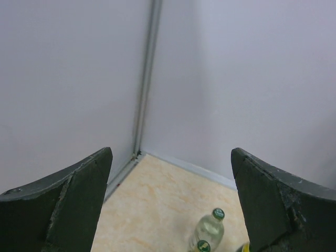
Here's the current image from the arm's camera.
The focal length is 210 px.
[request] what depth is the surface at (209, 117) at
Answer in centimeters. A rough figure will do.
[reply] ~71 centimeters
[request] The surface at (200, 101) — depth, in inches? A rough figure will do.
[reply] ~27 inches
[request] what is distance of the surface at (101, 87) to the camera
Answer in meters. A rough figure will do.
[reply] ~0.50 meters
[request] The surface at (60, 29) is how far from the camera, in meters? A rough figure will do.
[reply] ~0.34 meters
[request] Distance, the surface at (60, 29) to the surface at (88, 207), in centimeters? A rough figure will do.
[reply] ~34 centimeters
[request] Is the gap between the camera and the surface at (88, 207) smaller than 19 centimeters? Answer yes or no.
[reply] yes
